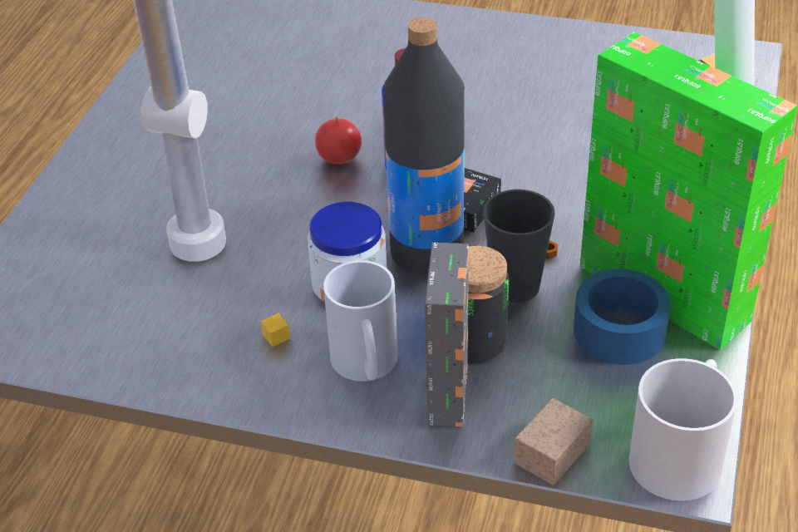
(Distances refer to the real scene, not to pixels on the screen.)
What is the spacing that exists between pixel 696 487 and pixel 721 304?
219mm

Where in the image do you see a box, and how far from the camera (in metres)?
(553,440), 1.277 metres

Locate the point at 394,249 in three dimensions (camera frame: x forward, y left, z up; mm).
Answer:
(1525, 5, 19)

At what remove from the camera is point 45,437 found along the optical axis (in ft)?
7.922

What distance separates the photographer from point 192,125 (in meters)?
1.423

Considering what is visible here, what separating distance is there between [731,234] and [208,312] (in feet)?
1.923

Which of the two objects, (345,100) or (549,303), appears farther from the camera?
(345,100)

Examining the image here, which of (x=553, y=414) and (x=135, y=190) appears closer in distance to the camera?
(x=553, y=414)

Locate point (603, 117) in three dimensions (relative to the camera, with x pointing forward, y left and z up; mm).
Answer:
(1365, -215, 156)

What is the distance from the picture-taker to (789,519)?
7.310 feet

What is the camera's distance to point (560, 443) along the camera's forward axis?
1.275 metres

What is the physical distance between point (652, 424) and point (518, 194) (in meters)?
0.346

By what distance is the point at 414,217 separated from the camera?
4.805ft

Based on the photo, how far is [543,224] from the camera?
1458mm

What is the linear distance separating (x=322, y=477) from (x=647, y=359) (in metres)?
1.042

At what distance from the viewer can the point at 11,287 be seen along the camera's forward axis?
60.07 inches

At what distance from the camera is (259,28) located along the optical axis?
1.933 m

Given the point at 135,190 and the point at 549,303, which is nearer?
the point at 549,303
